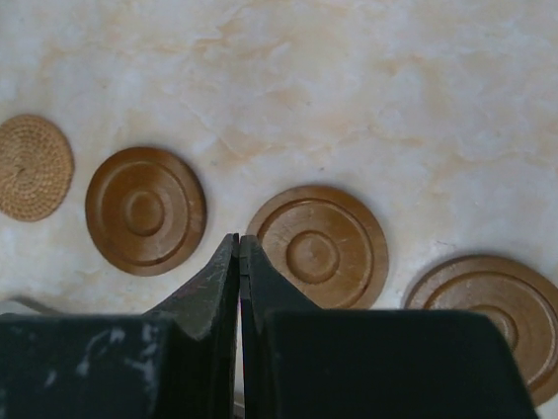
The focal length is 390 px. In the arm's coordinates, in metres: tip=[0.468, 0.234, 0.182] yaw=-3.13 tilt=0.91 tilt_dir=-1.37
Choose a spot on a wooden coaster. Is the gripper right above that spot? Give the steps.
Wooden coaster: at (320, 236)
Going straight down, the gripper lands at: (290, 213)
Gap right in the picture ≈ 0.023 m
Gap up in the picture ≈ -0.017 m
Picture right, in the arm's axes = (cos(yaw), sin(yaw)) = (cos(-3.13), sin(-3.13)) = (-1.000, -0.012)
Picture up, in the arm's axes = (-sin(yaw), cos(yaw)) = (0.012, -1.000)
Move = gap right × picture right + gap up × picture up = 0.023 × (-1.000, -0.012) + (-0.017) × (0.012, -1.000) = (-0.023, 0.017) m
Target = tip + move = (0.468, 0.234) + (-0.023, 0.017) = (0.445, 0.251) m
Length of the move = √((-0.023)² + 0.017²) = 0.029 m
Lined up (within 0.02 m)? 0.029 ≥ 0.02, so no
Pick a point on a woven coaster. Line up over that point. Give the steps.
Woven coaster: at (28, 161)
Going straight down, the gripper lands at: (290, 213)
Gap right in the picture ≈ -0.245 m
Gap up in the picture ≈ 0.043 m
Picture right, in the arm's axes = (cos(yaw), sin(yaw)) = (cos(-3.13), sin(-3.13)) = (-1.000, -0.012)
Picture up, in the arm's axes = (-sin(yaw), cos(yaw)) = (0.012, -1.000)
Move = gap right × picture right + gap up × picture up = -0.245 × (-1.000, -0.012) + 0.043 × (0.012, -1.000) = (0.246, -0.040) m
Target = tip + move = (0.468, 0.234) + (0.246, -0.040) = (0.714, 0.194) m
Length of the move = √(0.246² + (-0.040)²) = 0.249 m
Lined up already (within 0.02 m)? 0.249 ≥ 0.02, so no
